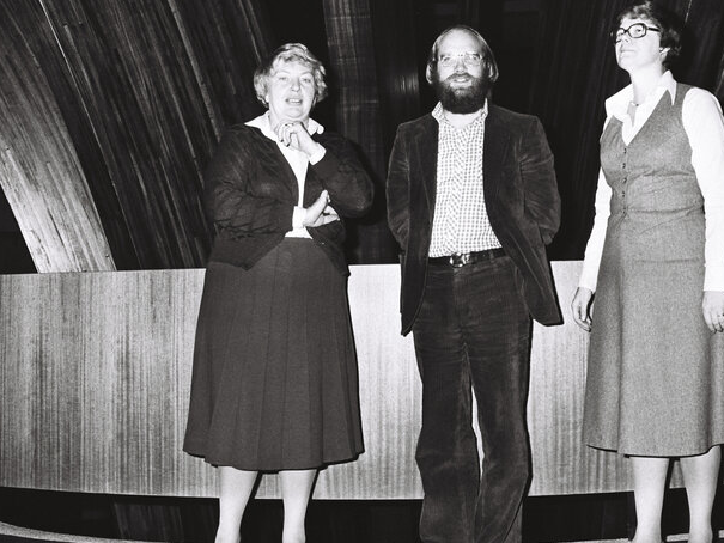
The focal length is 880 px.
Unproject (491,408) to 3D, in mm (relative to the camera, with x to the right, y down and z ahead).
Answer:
(401, 425, 2716)

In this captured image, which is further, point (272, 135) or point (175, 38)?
point (175, 38)

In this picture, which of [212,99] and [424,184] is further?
[212,99]

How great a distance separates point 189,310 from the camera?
3.52 meters

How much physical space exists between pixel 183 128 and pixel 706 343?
3.36 meters

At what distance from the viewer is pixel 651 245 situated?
267cm

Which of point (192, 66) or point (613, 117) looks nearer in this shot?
point (613, 117)

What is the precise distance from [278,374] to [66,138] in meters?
3.25

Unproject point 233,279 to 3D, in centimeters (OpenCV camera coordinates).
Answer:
(-40, 2, 274)

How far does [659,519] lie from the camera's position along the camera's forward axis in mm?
2786

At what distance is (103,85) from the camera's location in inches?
199

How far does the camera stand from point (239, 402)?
8.79 feet

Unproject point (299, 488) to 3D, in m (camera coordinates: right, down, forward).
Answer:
(-0.20, 0.68, 2.76)

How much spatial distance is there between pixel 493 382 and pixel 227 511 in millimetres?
912

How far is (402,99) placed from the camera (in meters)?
5.04

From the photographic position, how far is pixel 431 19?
34.5ft

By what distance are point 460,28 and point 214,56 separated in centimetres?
252

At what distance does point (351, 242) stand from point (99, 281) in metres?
1.09

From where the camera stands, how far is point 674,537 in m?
3.39

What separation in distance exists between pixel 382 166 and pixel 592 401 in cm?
251

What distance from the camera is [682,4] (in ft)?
14.3
